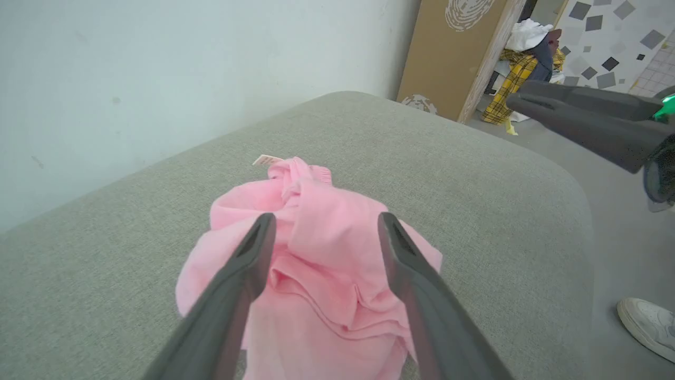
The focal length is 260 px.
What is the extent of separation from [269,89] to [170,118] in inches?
8.75

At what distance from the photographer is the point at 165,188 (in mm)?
290

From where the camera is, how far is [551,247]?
266 millimetres

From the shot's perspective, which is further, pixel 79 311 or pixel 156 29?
pixel 156 29

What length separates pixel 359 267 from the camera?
144mm

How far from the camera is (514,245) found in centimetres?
26.1

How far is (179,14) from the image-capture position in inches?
15.30

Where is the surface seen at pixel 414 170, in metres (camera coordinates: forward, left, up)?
(0.337, -0.103, 0.017)

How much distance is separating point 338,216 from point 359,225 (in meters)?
0.012

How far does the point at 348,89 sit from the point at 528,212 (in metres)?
0.662

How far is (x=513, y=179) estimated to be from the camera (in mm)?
348

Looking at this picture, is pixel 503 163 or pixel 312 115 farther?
pixel 312 115

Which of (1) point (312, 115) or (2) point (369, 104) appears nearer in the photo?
(1) point (312, 115)

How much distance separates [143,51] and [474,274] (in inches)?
20.18

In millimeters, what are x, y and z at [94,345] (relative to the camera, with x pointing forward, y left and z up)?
(160, 154, -104)

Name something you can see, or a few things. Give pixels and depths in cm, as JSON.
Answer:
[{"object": "cushion", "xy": [474, 159], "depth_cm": 37.5}]

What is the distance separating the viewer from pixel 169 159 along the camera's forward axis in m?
0.348

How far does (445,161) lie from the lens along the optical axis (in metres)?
0.361
